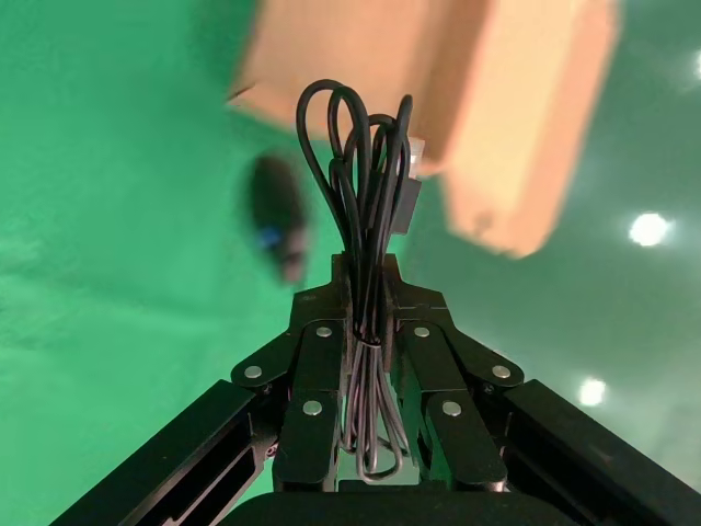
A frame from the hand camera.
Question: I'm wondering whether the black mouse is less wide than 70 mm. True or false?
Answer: true

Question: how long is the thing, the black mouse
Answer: approximately 103 mm

